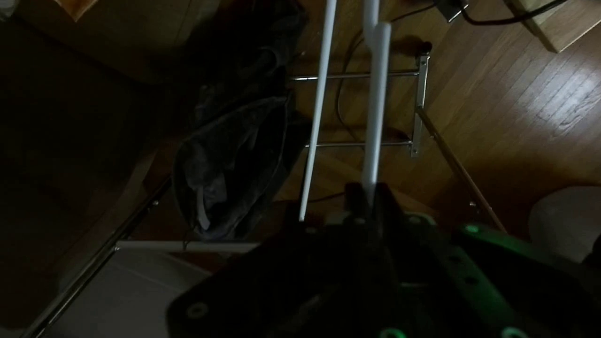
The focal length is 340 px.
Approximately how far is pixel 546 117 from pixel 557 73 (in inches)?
6.42

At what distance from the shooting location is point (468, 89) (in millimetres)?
1275

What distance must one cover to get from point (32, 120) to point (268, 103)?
67.4cm

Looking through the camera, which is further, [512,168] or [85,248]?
[512,168]

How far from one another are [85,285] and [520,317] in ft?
2.13

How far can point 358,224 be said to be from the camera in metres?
0.13

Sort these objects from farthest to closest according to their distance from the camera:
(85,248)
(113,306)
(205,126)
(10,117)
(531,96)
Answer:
(113,306), (531,96), (85,248), (10,117), (205,126)

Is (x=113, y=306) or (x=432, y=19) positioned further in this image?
(x=113, y=306)

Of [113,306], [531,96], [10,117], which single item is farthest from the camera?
[113,306]

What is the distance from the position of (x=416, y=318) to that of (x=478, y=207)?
2.198 ft

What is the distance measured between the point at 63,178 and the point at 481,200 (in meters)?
1.16

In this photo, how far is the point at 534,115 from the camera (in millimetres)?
1297

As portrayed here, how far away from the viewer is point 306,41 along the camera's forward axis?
124.7 cm

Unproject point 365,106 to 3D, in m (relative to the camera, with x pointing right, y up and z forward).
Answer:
(0.242, 0.246, 1.336)

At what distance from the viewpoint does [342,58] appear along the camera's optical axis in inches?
49.81

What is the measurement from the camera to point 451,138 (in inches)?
53.72

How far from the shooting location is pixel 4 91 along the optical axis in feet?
3.09

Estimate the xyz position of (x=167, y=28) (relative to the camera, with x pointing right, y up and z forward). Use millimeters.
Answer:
(-334, 351, 853)

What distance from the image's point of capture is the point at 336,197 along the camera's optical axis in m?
1.52

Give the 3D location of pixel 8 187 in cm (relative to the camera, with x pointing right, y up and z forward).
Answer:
(-91.2, -5.4, 106.7)

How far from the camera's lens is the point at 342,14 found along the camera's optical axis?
119.8 centimetres

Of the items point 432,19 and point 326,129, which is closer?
point 432,19

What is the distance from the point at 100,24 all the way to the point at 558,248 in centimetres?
166.8
